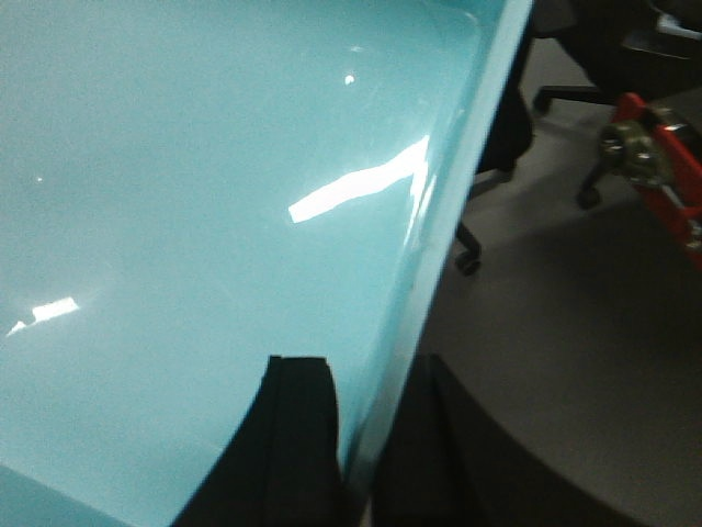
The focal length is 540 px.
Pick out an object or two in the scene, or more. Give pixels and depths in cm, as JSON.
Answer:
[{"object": "blue bin", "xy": [221, 221], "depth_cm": 20.8}]

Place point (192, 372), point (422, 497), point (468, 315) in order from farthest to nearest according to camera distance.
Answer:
point (468, 315) → point (192, 372) → point (422, 497)

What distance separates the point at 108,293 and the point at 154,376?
36 millimetres

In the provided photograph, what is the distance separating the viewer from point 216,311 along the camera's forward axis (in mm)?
205

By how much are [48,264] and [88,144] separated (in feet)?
0.162

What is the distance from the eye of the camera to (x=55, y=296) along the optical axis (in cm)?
20.6

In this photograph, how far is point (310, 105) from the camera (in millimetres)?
209

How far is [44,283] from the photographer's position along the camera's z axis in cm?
20.7

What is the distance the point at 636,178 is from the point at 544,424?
841 mm

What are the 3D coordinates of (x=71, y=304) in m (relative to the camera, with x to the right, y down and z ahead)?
(-0.104, 0.022, 0.205)

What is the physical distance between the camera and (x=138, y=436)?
193 millimetres

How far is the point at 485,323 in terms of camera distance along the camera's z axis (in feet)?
4.441

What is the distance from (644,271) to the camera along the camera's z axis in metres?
1.358

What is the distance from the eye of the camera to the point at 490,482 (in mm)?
69

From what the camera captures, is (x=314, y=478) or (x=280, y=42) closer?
(x=314, y=478)

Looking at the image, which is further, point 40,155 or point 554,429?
point 554,429

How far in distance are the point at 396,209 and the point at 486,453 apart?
0.129 meters

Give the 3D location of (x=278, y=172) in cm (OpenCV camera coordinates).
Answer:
(-2.8, -2.8, 20.9)
